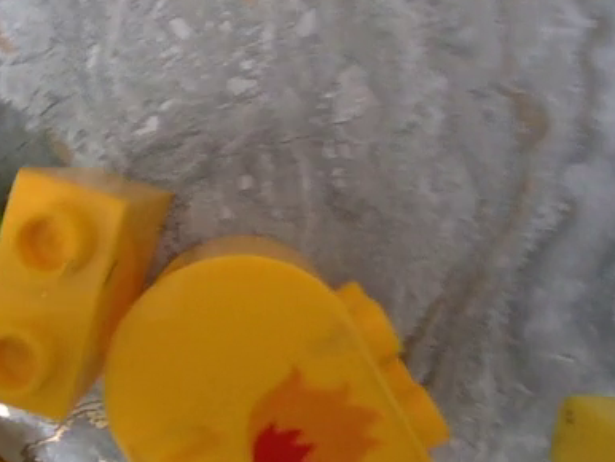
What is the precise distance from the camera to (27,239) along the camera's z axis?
0.269 feet

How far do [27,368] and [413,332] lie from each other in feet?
0.234

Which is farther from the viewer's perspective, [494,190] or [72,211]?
[494,190]

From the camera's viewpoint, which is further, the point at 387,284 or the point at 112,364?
the point at 387,284

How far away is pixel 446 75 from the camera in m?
0.118

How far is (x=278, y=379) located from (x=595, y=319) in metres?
0.069

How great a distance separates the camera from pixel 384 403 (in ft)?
0.302

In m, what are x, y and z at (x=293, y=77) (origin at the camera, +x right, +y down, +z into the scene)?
(-0.003, -0.029, 0.117)

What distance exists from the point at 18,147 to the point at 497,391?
0.343 ft

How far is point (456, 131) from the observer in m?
0.120

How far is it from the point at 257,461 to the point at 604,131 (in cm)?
8.8

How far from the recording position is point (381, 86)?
0.387 ft

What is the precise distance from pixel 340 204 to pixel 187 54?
41mm

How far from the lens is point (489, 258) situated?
123 mm

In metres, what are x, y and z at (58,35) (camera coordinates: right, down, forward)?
(-0.048, -0.037, 0.113)

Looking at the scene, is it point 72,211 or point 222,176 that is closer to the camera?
point 72,211

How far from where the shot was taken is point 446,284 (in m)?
0.123

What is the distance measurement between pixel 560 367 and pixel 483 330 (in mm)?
17

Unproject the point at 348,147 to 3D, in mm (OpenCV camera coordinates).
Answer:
(8, -16, 119)

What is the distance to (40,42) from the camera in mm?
113

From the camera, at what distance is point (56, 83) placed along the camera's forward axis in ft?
0.375
